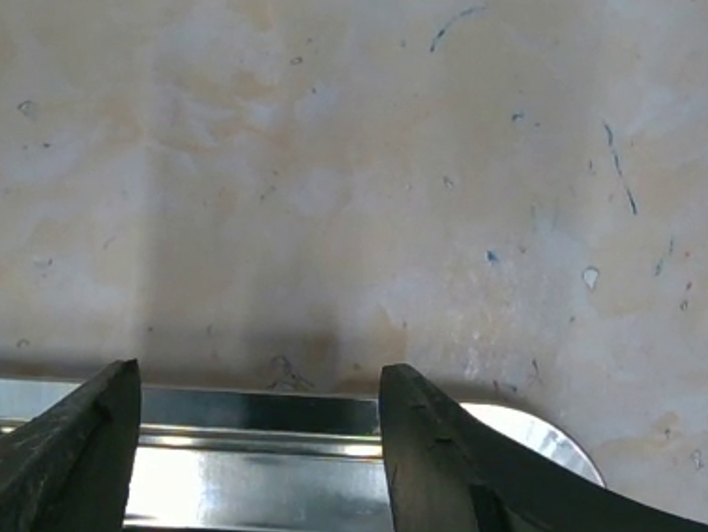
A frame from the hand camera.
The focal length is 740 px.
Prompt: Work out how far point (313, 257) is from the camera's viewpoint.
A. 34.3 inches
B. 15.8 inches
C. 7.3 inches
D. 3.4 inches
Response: C.

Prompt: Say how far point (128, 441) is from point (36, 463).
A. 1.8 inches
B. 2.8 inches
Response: A.

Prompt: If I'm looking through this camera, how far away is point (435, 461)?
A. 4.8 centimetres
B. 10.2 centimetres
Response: B.

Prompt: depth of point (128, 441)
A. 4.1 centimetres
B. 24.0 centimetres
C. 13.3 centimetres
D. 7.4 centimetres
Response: C.

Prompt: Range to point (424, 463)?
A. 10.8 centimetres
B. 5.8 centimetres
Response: A.

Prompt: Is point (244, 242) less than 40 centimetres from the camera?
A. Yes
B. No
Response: A.

